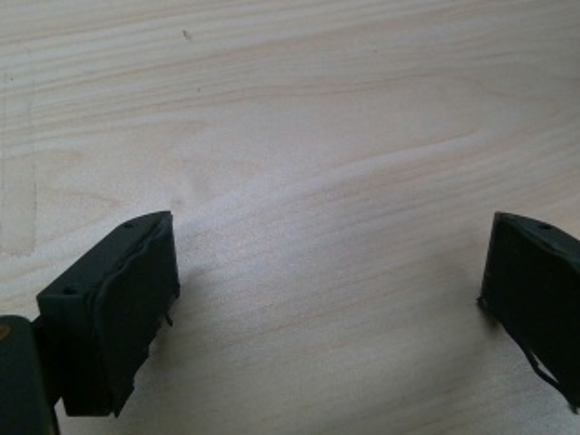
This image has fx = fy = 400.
1. Please report the distance between the lens and point <244, 241>.
111 millimeters
2. depth from camera for point <550, 248>
72 millimeters
3. I'm trying to figure out how much farther back point <428, 204> is than point <66, 350>. Any idea?
54 millimeters
